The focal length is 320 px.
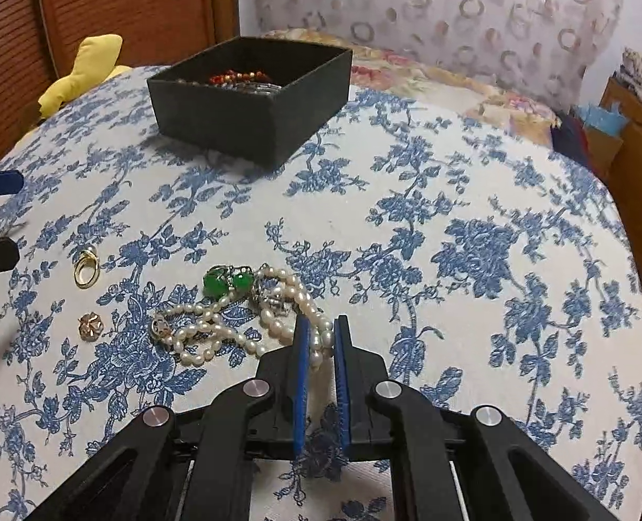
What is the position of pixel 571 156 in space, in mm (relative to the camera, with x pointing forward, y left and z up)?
(783, -826, 331)

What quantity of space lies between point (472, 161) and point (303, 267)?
0.562 ft

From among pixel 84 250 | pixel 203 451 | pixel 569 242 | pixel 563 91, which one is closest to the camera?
pixel 203 451

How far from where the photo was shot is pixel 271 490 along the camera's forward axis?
104 mm

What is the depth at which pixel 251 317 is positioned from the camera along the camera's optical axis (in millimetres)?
151

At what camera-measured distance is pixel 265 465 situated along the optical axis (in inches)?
4.34

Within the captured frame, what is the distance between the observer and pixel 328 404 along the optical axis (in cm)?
12.7

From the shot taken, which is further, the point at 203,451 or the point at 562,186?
the point at 562,186

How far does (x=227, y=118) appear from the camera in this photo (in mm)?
199

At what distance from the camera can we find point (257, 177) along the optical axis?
213mm

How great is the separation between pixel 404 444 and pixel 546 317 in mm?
143

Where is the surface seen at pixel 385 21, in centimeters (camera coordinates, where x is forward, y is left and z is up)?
(154.6, -39.4, 144.8)

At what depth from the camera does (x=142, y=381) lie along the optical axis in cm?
12.7

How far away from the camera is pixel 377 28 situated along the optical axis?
5.244 ft

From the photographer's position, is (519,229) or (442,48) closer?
(519,229)

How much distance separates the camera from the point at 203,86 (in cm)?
18.5

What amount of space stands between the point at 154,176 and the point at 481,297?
23.5cm

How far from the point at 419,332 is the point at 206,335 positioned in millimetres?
102

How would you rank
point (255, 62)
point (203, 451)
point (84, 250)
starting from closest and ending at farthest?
point (203, 451) → point (84, 250) → point (255, 62)

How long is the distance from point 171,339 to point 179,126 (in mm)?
176

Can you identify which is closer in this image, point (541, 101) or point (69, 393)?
point (69, 393)

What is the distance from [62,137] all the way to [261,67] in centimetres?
24.8

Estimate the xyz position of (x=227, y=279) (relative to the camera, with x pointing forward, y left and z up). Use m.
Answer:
(0.156, 0.046, -0.009)
